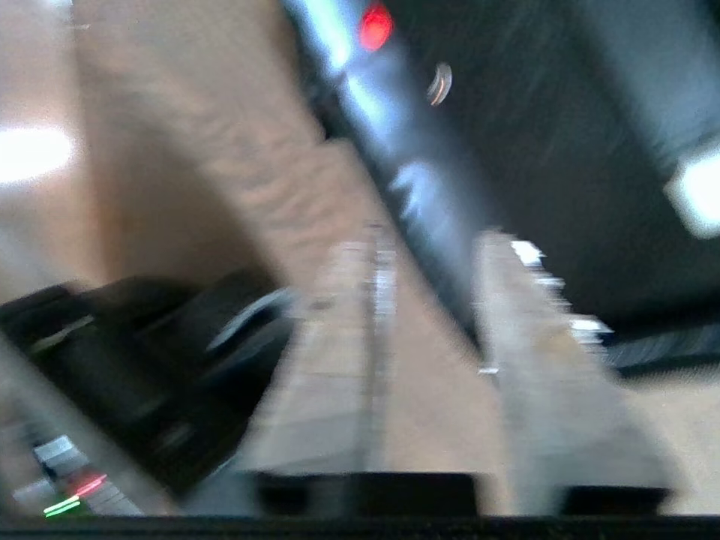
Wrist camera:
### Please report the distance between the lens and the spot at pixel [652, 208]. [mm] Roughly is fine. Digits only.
303

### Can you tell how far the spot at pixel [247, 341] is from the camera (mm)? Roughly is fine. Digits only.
460

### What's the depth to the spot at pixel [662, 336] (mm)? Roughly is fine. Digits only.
322

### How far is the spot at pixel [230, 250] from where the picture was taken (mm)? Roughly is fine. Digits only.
602

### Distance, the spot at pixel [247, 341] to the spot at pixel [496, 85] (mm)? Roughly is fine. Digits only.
309

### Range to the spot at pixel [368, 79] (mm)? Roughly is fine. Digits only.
383

